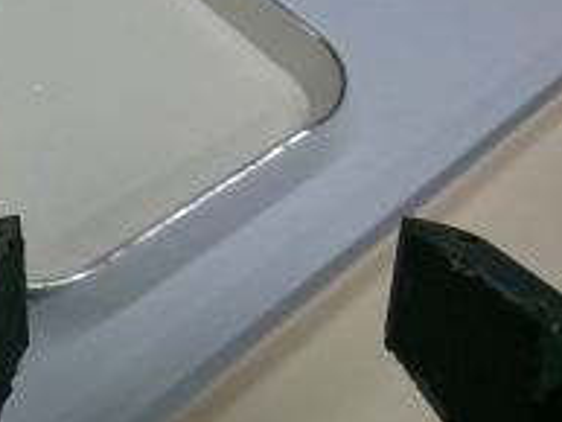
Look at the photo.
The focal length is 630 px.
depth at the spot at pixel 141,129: 22.9cm
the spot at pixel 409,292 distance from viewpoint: 10.0cm
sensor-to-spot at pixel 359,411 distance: 18.7cm
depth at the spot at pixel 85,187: 21.0cm
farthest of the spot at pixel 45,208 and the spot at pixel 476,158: the spot at pixel 476,158
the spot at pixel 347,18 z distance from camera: 28.9cm
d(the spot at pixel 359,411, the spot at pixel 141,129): 12.1cm
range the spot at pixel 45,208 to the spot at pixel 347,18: 16.1cm
